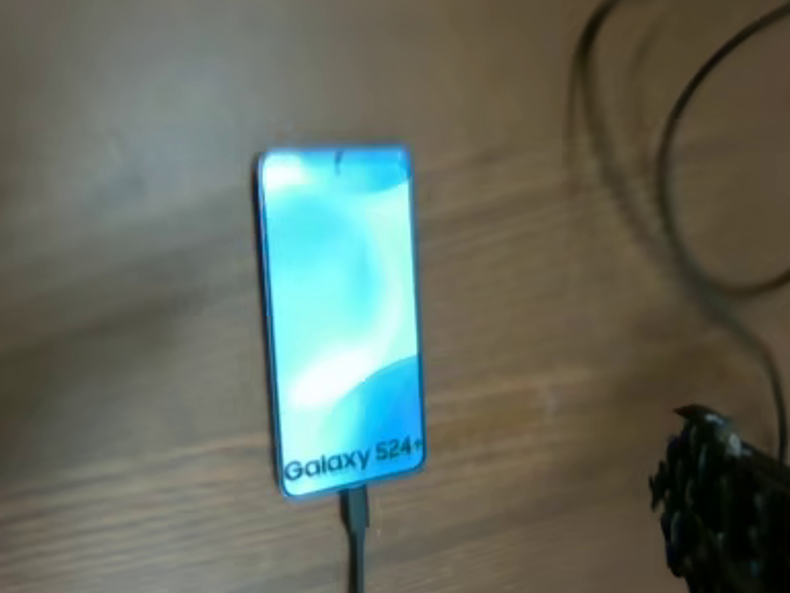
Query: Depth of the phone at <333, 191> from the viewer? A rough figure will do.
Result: 12 inches.
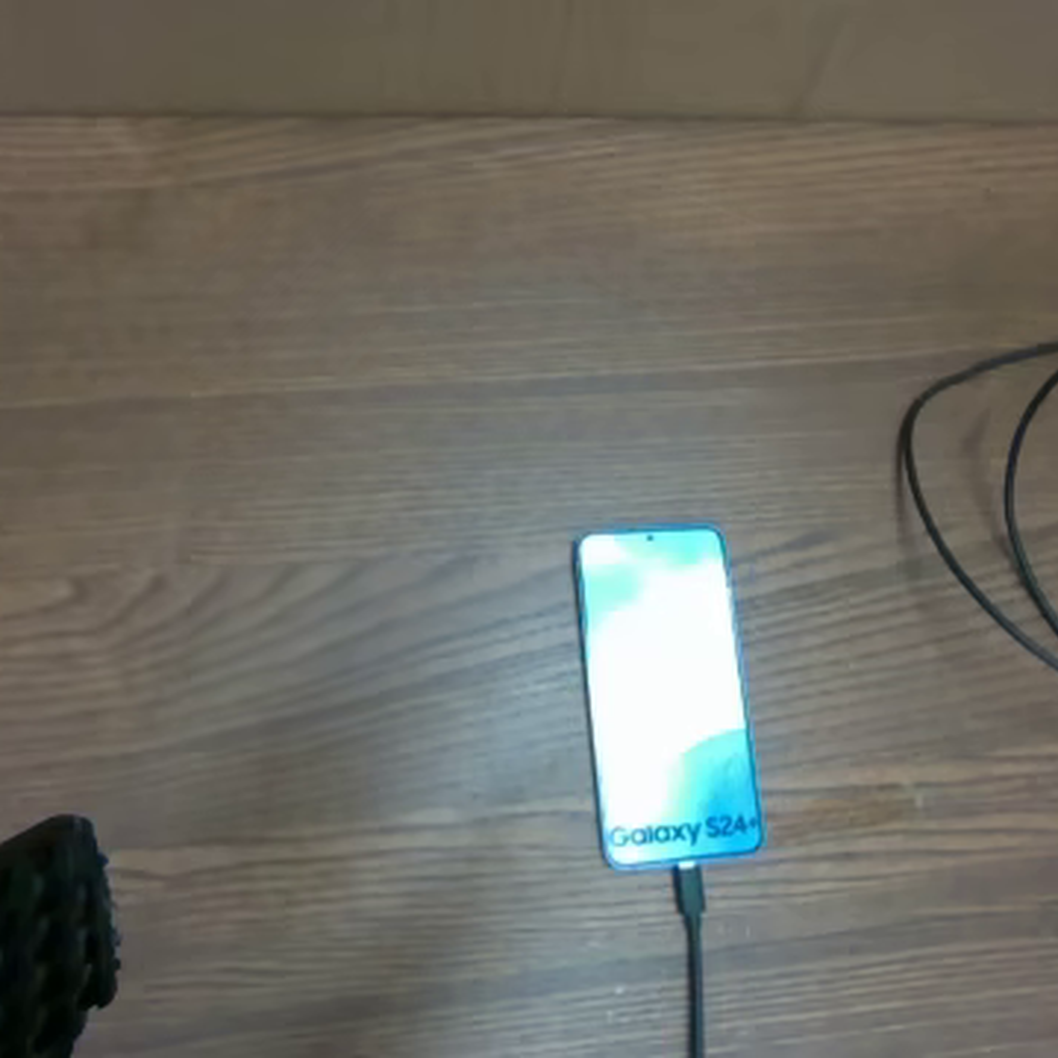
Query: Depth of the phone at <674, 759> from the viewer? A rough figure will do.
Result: 18 inches.
